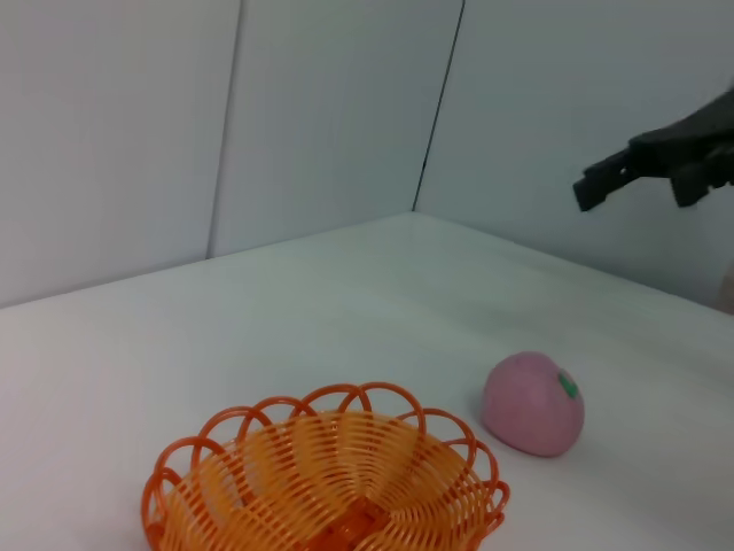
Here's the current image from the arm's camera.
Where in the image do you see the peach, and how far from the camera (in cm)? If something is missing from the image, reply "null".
(533, 403), 41.2 centimetres
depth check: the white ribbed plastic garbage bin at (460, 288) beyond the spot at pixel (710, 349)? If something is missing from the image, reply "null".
null
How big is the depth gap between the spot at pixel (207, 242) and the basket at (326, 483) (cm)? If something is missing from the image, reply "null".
28.1 centimetres behind.
